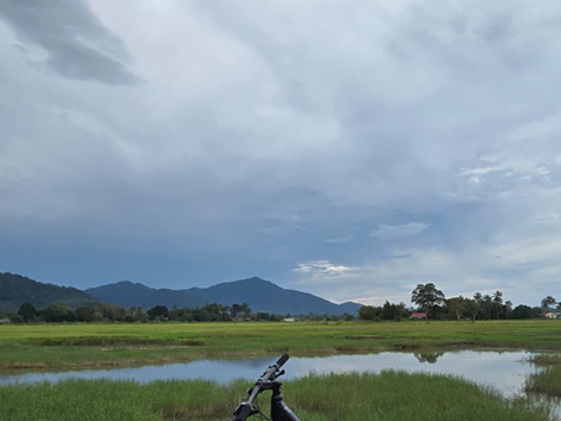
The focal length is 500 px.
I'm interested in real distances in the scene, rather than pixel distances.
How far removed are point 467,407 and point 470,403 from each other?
2.69 feet

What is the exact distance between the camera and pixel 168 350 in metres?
34.5

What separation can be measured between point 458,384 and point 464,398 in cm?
309

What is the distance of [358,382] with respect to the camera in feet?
56.2

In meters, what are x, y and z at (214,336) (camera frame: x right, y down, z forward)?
(-6.03, 12.01, 45.94)

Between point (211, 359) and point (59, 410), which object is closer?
point (59, 410)

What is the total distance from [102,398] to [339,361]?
18534 millimetres

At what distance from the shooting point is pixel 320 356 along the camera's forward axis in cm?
3305

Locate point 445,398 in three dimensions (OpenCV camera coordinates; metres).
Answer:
(4.73, 5.44, 13.69)

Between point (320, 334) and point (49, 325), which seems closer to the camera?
point (320, 334)

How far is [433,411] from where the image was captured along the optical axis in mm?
11642

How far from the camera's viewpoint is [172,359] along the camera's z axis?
101 feet

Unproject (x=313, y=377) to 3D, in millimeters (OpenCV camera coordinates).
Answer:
(1300, 6561, 18861)

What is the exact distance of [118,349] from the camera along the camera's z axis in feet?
116

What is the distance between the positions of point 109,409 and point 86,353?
22981 millimetres

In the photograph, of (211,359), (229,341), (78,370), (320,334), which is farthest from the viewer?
(320,334)

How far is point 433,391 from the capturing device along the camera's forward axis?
584 inches

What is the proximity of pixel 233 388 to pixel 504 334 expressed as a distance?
38.9 metres

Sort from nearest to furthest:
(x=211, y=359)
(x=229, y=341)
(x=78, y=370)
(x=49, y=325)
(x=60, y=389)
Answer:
(x=60, y=389)
(x=78, y=370)
(x=211, y=359)
(x=229, y=341)
(x=49, y=325)

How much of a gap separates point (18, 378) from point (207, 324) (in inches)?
2113

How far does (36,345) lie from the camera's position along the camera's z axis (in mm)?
37872

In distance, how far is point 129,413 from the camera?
11.2m
